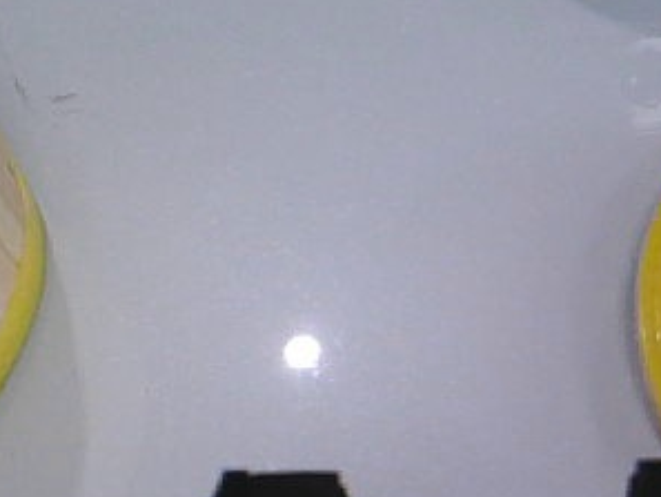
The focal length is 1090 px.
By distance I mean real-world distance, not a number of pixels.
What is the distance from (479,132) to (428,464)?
0.15m

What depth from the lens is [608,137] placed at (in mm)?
436

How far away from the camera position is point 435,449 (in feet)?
1.22

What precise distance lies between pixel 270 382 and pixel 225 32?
18.6 centimetres

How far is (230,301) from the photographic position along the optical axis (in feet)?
1.39

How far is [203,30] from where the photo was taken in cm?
51.5

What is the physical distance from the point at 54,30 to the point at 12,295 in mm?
164

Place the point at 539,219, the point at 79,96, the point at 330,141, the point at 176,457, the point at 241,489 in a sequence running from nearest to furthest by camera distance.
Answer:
1. the point at 241,489
2. the point at 176,457
3. the point at 539,219
4. the point at 330,141
5. the point at 79,96

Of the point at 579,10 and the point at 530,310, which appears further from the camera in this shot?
the point at 579,10

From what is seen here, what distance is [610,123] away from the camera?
1.444ft

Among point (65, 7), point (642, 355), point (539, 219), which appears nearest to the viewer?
point (642, 355)

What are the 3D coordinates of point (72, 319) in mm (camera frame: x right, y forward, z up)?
(-96, 432, -27)

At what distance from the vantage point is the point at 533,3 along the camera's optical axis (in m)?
0.49

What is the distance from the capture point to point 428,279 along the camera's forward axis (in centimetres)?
41.2

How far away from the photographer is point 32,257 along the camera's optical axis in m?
0.44

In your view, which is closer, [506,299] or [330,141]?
[506,299]

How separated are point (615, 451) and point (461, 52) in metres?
0.20

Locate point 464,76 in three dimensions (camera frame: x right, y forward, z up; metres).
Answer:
(0.057, 0.469, 0.074)

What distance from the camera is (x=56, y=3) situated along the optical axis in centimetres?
54.2

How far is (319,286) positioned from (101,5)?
0.20m

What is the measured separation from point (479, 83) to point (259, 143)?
0.10 metres

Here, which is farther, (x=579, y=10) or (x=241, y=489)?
(x=579, y=10)

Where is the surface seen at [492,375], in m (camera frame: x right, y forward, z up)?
(0.057, 0.384, -0.045)
